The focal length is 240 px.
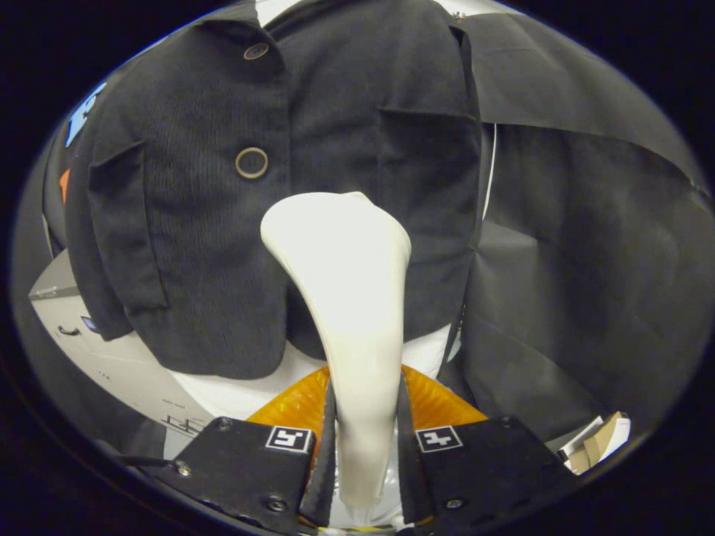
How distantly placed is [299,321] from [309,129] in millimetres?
169

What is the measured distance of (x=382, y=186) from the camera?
0.540 ft

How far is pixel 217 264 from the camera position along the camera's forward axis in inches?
6.08

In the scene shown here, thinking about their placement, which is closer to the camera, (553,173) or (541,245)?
(553,173)

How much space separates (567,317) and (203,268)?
2.777 ft

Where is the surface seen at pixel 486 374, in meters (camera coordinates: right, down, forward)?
(0.534, 0.510, 0.801)

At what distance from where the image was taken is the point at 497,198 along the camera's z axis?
2.181ft

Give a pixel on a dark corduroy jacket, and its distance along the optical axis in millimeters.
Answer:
(274, 164), 143 millimeters

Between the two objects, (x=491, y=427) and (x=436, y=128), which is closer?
(x=491, y=427)

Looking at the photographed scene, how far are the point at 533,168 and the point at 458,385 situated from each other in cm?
112.6

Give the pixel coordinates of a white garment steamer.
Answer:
[348, 298]

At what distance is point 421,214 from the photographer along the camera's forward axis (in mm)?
178

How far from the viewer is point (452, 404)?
0.087m

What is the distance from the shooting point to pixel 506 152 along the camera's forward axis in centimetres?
56.4

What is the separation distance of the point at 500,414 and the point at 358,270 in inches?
44.90

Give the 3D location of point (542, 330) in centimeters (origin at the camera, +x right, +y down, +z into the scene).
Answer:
(60.9, 23.8, 58.9)

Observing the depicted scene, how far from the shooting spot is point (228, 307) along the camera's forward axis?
0.166 meters

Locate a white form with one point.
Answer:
[237,387]

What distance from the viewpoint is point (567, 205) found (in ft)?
1.417

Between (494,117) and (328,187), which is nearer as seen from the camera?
(328,187)
